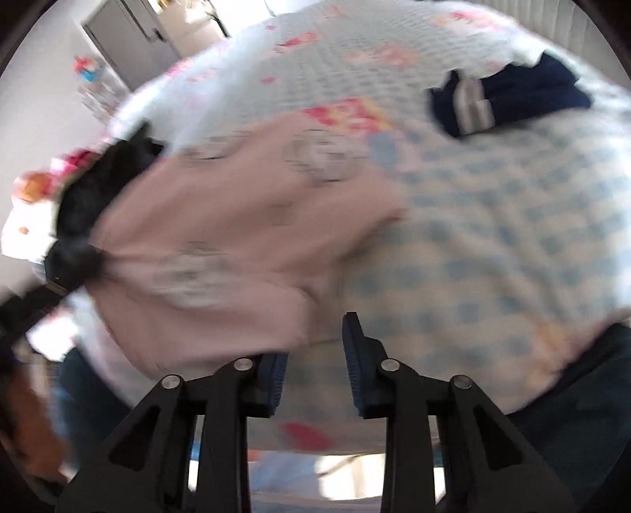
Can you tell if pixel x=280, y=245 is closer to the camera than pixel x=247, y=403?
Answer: no
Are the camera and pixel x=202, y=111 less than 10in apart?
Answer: no
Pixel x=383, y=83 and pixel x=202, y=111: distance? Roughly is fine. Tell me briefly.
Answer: The real-world distance between pixel x=383, y=83 and pixel x=202, y=111 is approximately 16in.
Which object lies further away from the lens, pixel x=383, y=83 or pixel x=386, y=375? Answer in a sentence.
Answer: Of the two, pixel x=383, y=83 and pixel x=386, y=375, the farther is pixel x=383, y=83.
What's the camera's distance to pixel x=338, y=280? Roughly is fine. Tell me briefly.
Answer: The photo places pixel x=338, y=280 at a depth of 6in.
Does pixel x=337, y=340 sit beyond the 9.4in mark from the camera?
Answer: no
